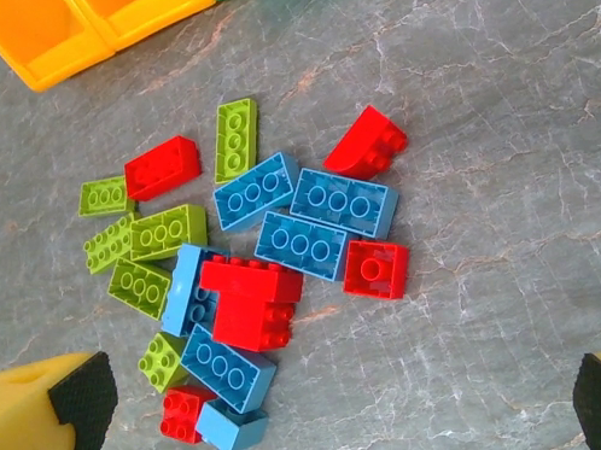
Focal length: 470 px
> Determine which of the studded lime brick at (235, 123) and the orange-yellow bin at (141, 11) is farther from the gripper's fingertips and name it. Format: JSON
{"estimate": "orange-yellow bin"}
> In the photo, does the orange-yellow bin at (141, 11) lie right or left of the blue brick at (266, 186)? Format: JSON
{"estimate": "left"}
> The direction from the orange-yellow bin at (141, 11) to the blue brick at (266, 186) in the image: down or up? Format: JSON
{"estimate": "down"}
